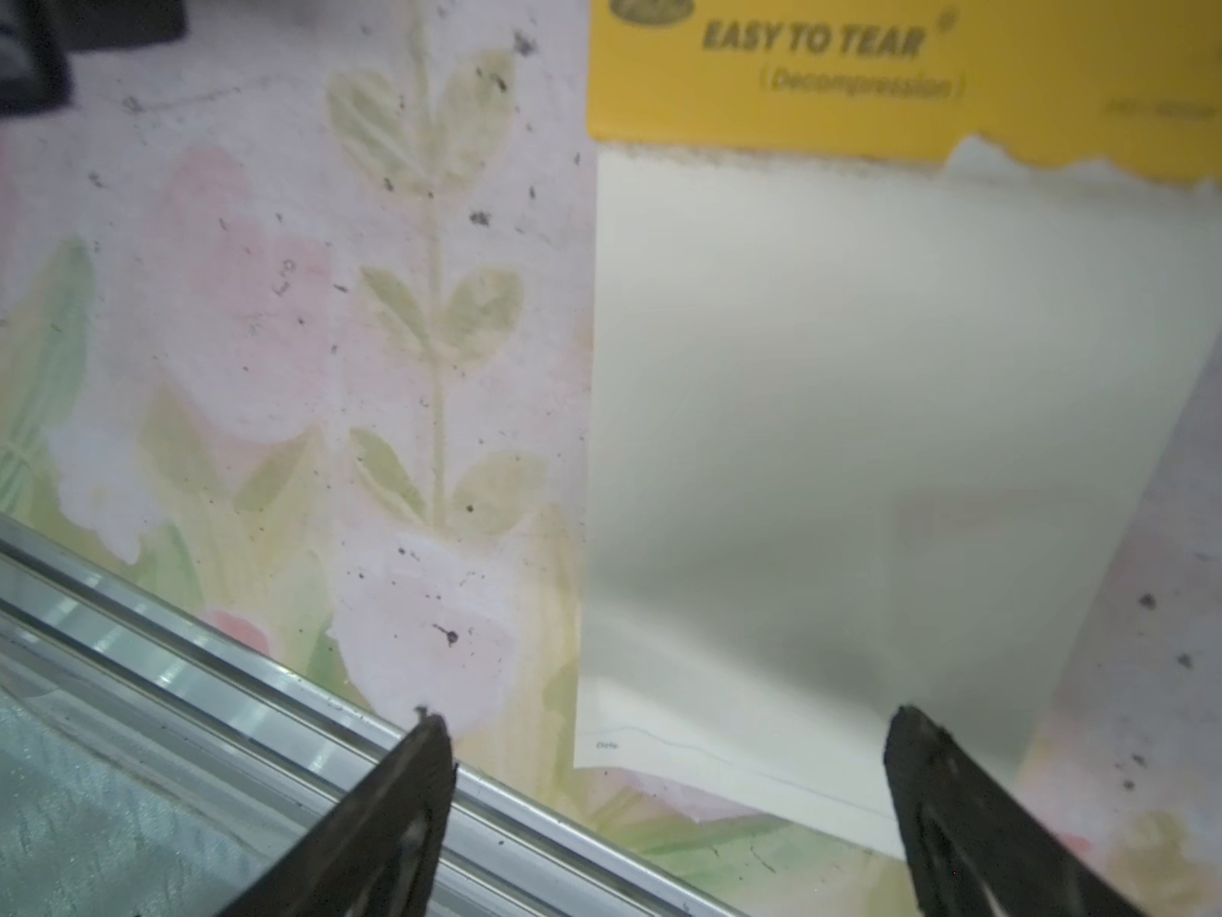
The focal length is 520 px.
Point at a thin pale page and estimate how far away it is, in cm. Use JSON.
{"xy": [897, 361], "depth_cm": 8.8}
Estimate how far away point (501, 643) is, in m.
0.14
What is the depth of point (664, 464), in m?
0.10
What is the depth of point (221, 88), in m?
0.10
